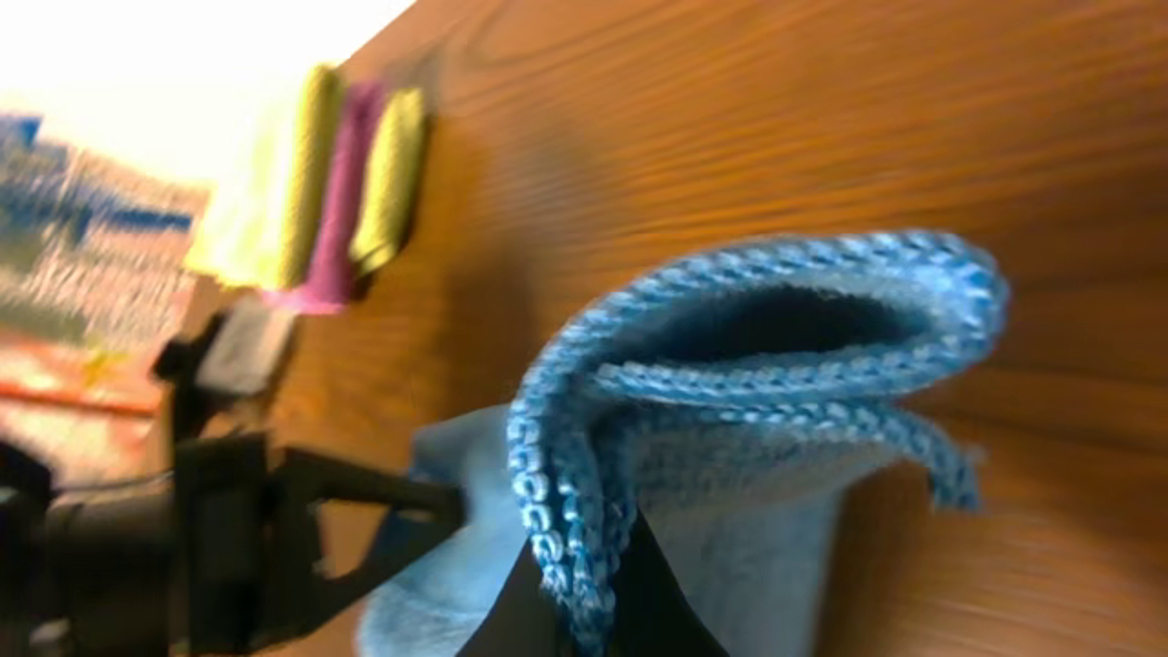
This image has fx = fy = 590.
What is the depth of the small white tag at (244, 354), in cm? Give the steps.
Real size ~ 3.8 cm
Endpoints: (226, 391), (268, 307)
Size in pixels = sqrt((268 - 226)**2 + (391 - 307)**2) = 94 px
Distance from the camera = focal length * real size / size in pixels = 590 * 3.8 / 94 = 23.9 cm
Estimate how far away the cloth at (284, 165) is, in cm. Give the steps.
Real size ~ 15.9 cm
Endpoints: (238, 285), (324, 66)
Size in pixels = sqrt((324 - 238)**2 + (285 - 66)**2) = 235 px
Distance from the camera = focal length * real size / size in pixels = 590 * 15.9 / 235 = 39.9 cm
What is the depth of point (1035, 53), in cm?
15.5
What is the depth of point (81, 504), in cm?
19.5
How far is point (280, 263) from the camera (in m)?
0.378
